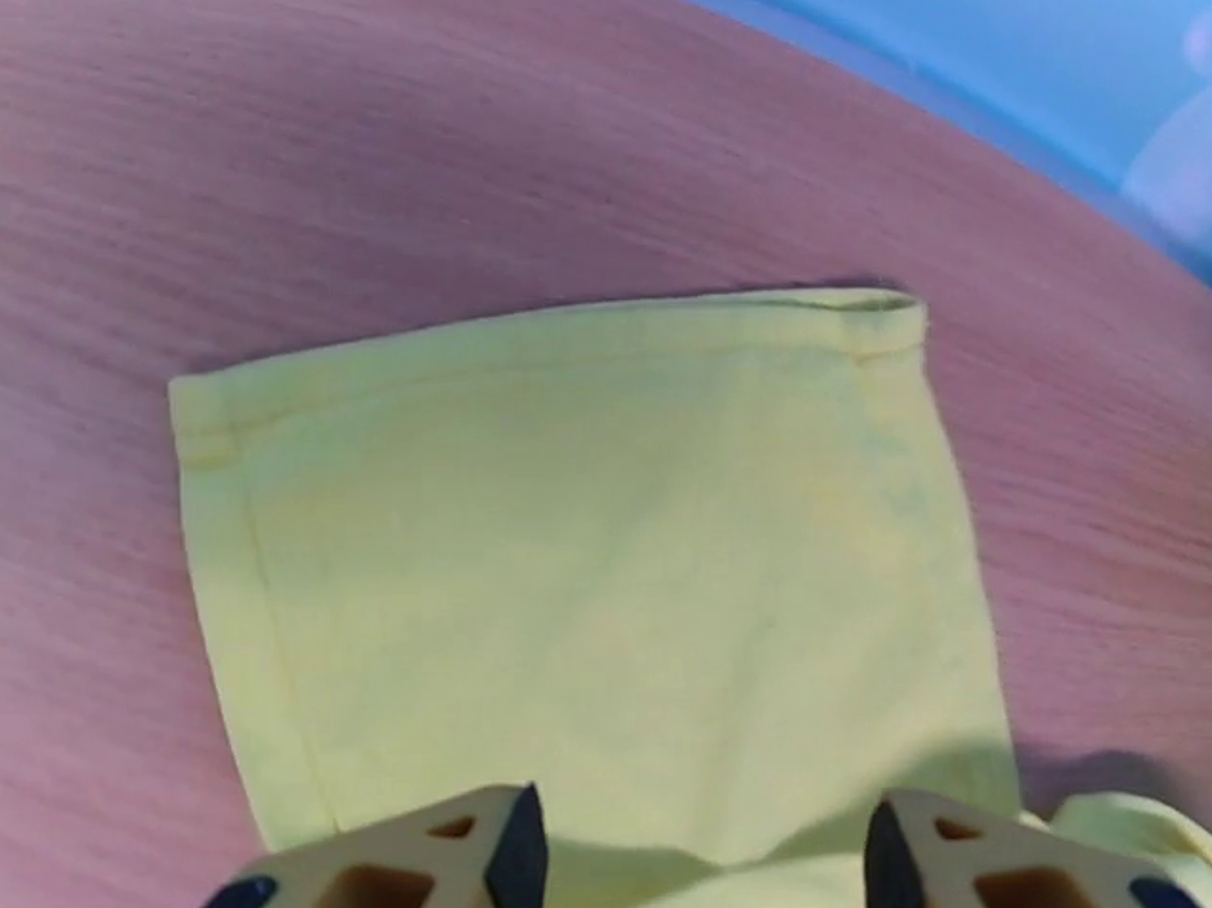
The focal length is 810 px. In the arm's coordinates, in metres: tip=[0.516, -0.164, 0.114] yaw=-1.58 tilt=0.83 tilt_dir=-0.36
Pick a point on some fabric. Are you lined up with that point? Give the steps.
Fabric: at (639, 559)
Going straight down, the gripper lands at: (572, 748)
Offset right in the image ≈ 0.017 m
Offset up in the image ≈ 0.048 m
Image right, in the arm's axes = (cos(yaw), sin(yaw)) = (cos(-1.58), sin(-1.58)) = (-0.009, -1.000)
Image up, in the arm's axes = (-sin(yaw), cos(yaw)) = (1.000, -0.009)
Move = offset right × image right + offset up × image up = 0.017 × (-0.009, -1.000) + 0.048 × (1.000, -0.009) = (0.048, -0.017) m
Target = tip + move = (0.516, -0.164) + (0.048, -0.017) = (0.564, -0.181) m
Distance to move = √(0.048² + (-0.017)²) = 0.051 m
Lined up (within 0.02 m)? 0.051 ≥ 0.02, so no
